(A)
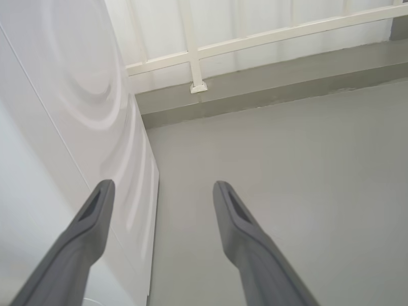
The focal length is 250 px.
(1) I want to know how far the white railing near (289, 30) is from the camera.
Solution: Depth: 107.9 centimeters.
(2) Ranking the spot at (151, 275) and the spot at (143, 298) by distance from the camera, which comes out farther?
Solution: That's the spot at (151, 275).
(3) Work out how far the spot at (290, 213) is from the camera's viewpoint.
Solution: The camera is 63.6 centimeters from the spot at (290, 213).
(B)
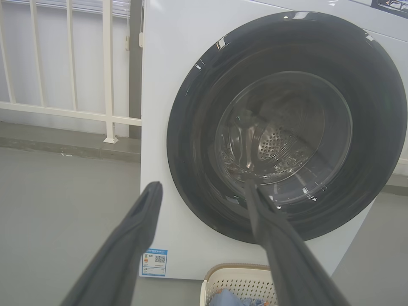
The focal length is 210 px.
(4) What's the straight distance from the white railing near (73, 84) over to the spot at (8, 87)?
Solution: That's roughly 38.1 centimeters.
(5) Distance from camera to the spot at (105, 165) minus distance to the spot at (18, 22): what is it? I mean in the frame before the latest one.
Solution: by 15.6 centimeters
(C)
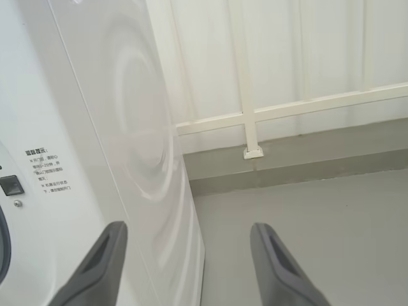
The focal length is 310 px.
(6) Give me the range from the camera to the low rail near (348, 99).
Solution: 118.0 centimeters.
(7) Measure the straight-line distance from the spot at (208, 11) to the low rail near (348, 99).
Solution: ~57.9 centimeters
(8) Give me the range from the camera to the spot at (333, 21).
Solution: 115.6 centimeters or so.
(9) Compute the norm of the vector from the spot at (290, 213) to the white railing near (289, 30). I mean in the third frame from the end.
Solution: About 77.5 centimeters apart.
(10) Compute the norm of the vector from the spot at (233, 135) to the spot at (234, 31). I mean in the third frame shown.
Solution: Somewhere around 39.5 centimeters.
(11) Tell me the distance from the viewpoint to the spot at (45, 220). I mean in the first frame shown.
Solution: About 26.2 centimeters from the camera.
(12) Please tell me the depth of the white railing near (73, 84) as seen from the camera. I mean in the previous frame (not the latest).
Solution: Approximately 123.9 centimeters.
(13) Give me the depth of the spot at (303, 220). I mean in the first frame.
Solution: 61.5 centimeters from the camera.
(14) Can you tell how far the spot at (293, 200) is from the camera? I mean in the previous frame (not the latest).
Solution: Maybe 50.4 centimeters.
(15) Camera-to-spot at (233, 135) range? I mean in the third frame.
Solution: The camera is 133.7 centimeters from the spot at (233, 135).
